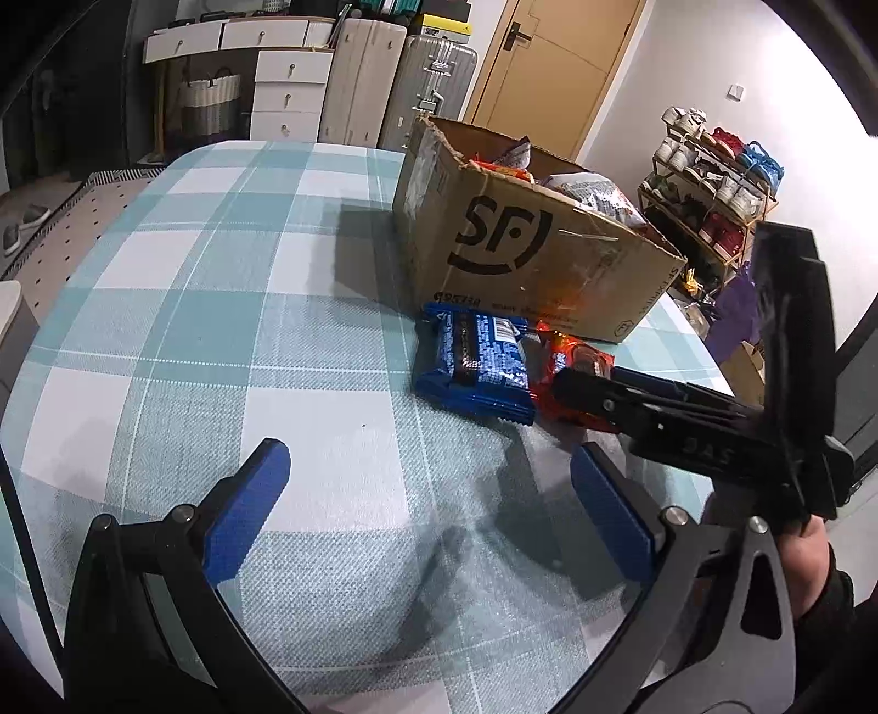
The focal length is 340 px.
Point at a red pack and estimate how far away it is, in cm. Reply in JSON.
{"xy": [565, 350], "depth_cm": 20.4}
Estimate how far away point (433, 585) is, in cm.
12.0
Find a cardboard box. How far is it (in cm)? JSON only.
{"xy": [489, 241], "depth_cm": 18.2}
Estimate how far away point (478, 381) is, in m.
0.172
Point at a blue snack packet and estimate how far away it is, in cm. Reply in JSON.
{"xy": [480, 373], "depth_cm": 17.1}
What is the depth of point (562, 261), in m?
0.196
